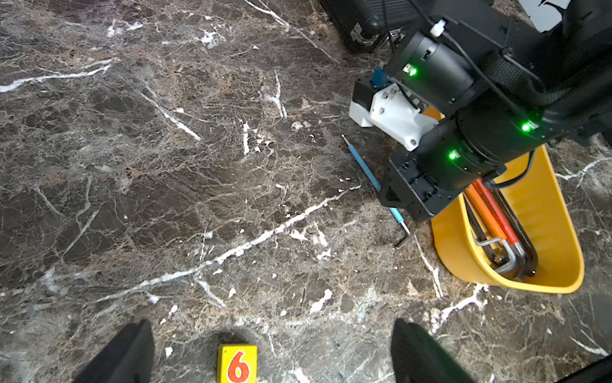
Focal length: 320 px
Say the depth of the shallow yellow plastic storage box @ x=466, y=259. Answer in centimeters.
approximately 36.7cm
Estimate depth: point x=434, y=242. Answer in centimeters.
approximately 41.0cm
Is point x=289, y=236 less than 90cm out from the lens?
yes
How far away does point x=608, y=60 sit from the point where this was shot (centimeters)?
approximately 17.4cm
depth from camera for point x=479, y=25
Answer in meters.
approximately 0.205m
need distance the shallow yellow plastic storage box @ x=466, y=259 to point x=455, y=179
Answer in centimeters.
approximately 11.2cm
